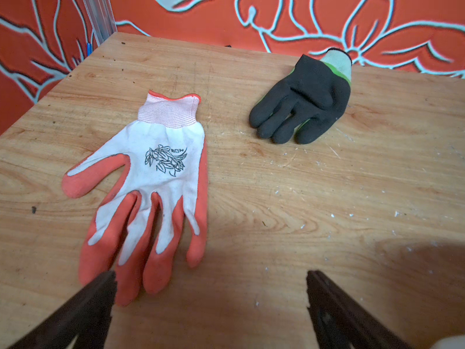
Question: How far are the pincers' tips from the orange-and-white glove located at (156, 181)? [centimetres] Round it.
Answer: Distance is 10 cm.

